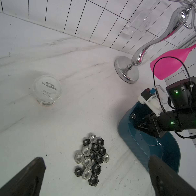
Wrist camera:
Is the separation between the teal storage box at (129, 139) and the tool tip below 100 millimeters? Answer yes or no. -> no
